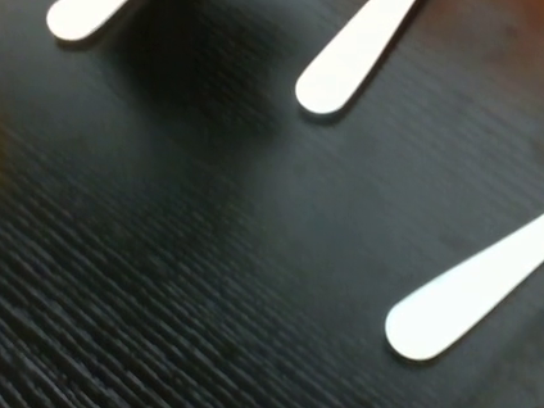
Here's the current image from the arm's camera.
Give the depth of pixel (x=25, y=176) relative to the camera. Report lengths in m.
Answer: 0.318 m
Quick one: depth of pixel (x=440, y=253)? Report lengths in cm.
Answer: 29.3 cm
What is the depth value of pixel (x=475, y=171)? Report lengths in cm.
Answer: 31.0 cm
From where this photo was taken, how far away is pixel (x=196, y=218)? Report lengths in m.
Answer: 0.305 m
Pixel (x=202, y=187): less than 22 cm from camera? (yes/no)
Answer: no
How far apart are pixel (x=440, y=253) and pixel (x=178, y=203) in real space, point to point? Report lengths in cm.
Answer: 10.3 cm
